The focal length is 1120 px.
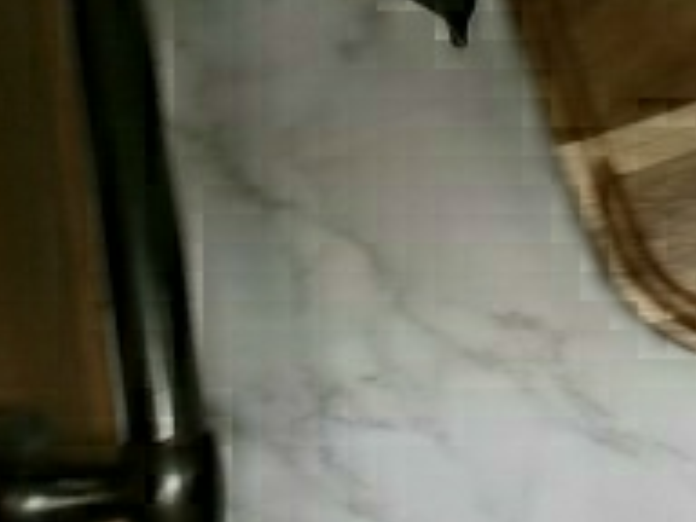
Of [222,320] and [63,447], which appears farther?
[222,320]

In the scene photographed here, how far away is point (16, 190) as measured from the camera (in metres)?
0.363

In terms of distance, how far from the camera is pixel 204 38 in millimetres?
401

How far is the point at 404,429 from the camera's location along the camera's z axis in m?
0.383

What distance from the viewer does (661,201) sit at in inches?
13.72

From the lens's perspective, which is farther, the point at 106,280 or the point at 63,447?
the point at 63,447

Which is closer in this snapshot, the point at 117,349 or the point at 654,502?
the point at 117,349

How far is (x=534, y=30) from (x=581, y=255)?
76mm

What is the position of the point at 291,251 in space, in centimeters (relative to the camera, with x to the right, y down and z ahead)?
(-1.9, -0.3, 39.3)

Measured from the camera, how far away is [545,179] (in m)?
0.371

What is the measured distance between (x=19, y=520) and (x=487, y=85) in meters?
0.194

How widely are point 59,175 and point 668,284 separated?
204mm

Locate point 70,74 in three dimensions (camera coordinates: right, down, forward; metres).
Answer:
(-0.094, -0.064, 0.407)

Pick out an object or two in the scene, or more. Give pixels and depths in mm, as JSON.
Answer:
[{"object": "end post", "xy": [81, 491], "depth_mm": 319}]

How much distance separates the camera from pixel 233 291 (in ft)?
1.307

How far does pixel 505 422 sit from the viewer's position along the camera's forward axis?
37.4cm

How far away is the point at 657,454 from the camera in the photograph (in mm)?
362

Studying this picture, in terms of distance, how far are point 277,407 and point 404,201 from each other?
0.084 metres
